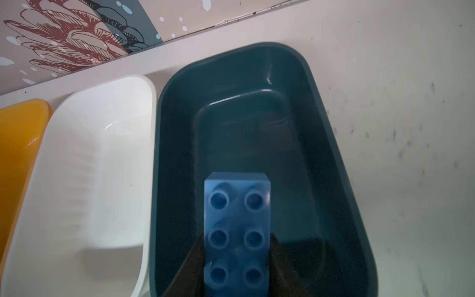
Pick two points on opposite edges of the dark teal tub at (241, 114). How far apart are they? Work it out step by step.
Physical span ≈ 16.6 cm
Edge pixels: (154, 169), (344, 169)
Apparent span = 344 - 154 = 190 px
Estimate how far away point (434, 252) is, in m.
0.149
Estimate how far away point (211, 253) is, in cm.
7.7
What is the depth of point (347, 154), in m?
0.189
